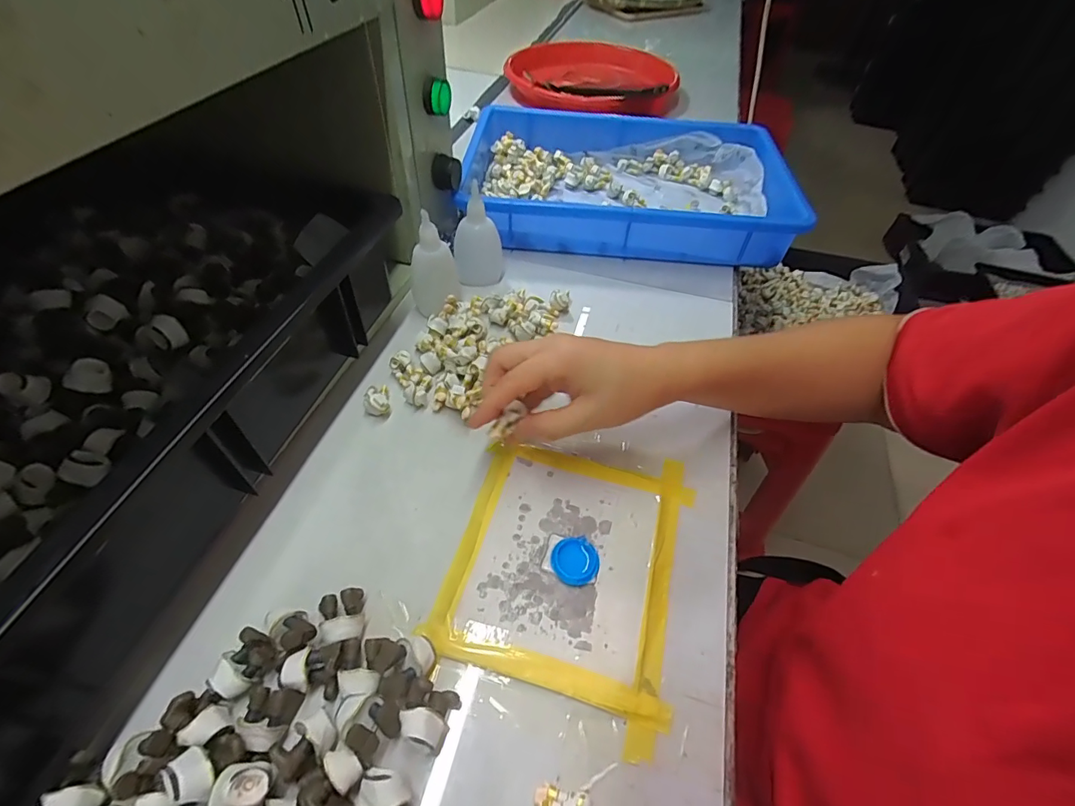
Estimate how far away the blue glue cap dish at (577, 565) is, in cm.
29.8
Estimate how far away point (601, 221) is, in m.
0.529
